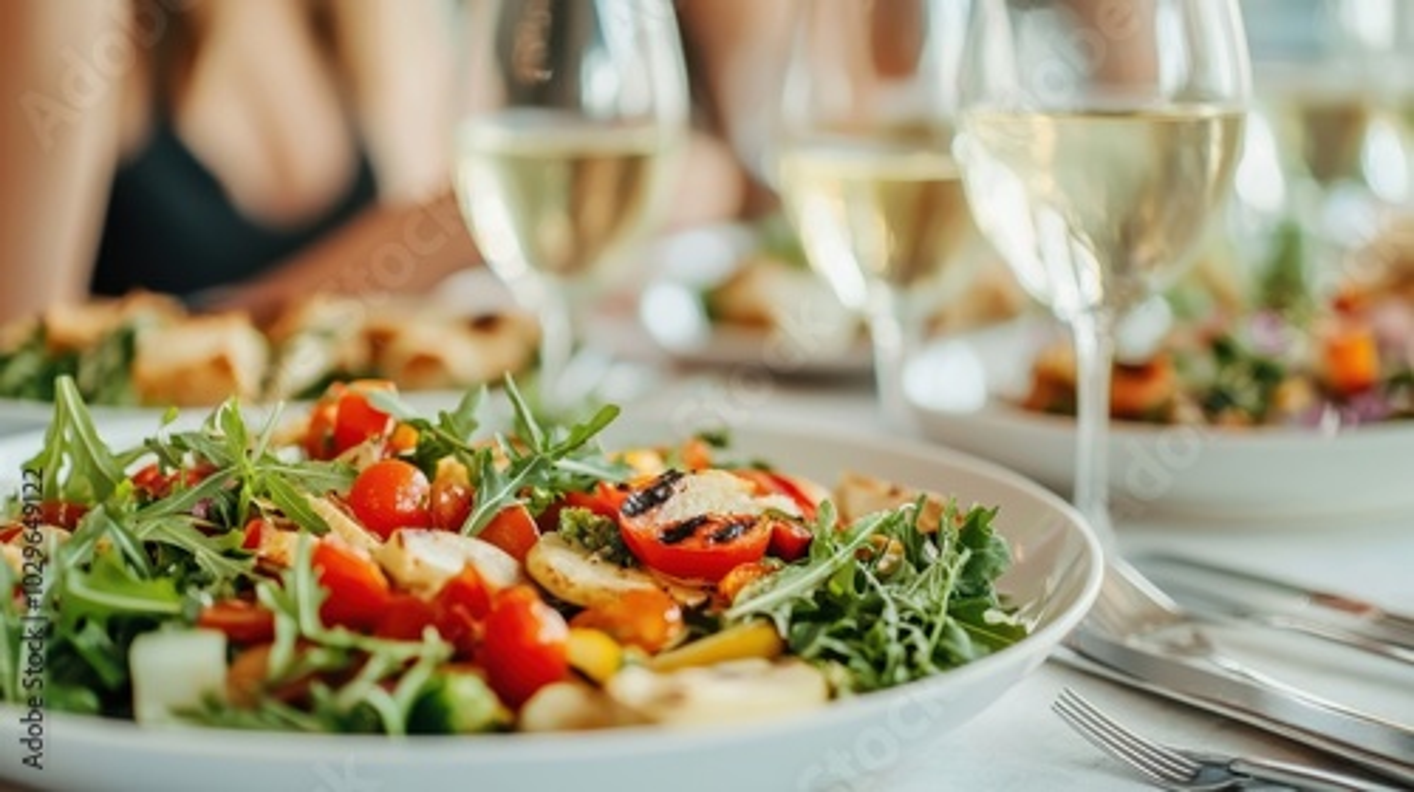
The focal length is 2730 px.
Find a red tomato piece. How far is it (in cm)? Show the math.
Position in the image: (699, 544)
Endpoints: (629, 547), (770, 538)
Size in pixels = √((770 − 629)² + (547 − 538)²) = 141 px
True size ≈ 3.8 cm
Distance = focal length × true size / size in pixels = 2730 × 3.8 / 141 = 73.6 cm
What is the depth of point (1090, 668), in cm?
80.2
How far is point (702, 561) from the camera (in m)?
0.730
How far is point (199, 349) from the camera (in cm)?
108.7
